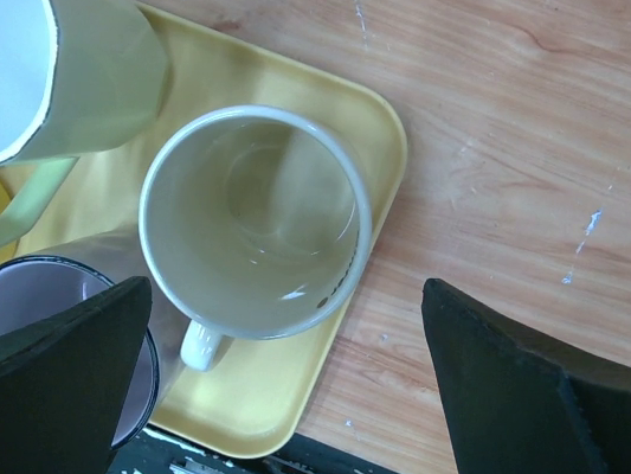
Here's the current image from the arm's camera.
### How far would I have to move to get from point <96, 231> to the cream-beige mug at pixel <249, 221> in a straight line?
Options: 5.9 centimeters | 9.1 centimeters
9.1 centimeters

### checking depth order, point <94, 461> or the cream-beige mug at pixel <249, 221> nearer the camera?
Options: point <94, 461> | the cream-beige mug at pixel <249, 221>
point <94, 461>

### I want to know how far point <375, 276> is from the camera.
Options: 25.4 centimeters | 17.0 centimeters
25.4 centimeters

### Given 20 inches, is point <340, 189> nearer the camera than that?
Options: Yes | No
Yes

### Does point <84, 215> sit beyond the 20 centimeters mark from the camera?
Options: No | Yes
Yes

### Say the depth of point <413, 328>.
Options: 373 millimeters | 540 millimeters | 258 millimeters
258 millimeters

